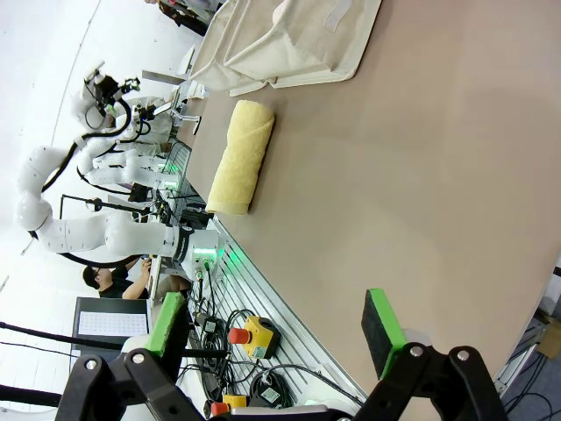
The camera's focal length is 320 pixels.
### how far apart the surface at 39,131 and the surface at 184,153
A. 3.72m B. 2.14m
A.

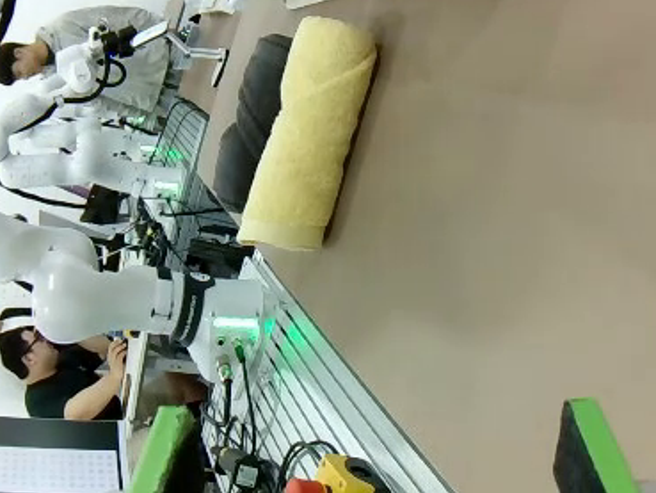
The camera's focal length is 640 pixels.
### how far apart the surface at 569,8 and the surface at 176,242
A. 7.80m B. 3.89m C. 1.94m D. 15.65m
C.

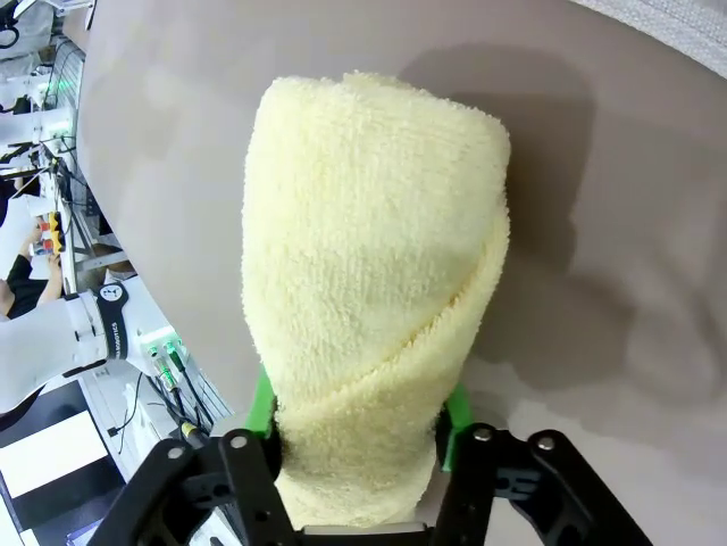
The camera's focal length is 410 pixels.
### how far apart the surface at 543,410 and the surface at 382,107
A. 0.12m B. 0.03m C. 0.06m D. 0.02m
A.

